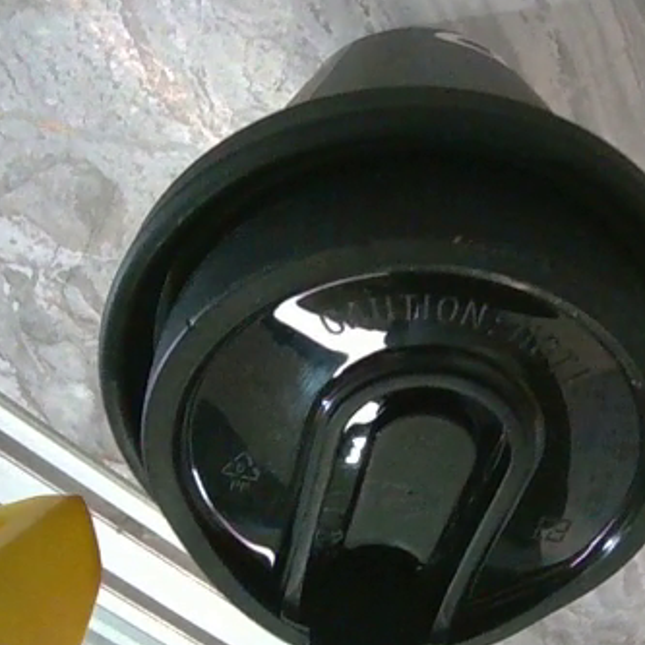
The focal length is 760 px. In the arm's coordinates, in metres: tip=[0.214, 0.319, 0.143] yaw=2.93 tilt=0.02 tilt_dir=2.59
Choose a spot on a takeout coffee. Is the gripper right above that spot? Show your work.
Takeout coffee: at (417, 434)
Going straight down, the gripper lands at: (436, 496)
Error right in the image ≈ -0.002 m
Error up in the image ≈ 0.011 m
Image right, in the arm's axes = (cos(yaw), sin(yaw)) = (cos(2.93), sin(2.93)) = (-0.978, 0.210)
Image up, in the arm's axes = (-sin(yaw), cos(yaw)) = (-0.210, -0.978)
Move = error right × image right + error up × image up = -0.002 × (-0.978, 0.210) + 0.011 × (-0.210, -0.978) = (0.000, -0.011) m
Goal = tip + move = (0.214, 0.319) + (0.000, -0.011) = (0.214, 0.308) m
Length of the move = √(0.000² + (-0.011)²) = 0.011 m
Lined up (within 0.02 m)? 0.011 < 0.02, so yes
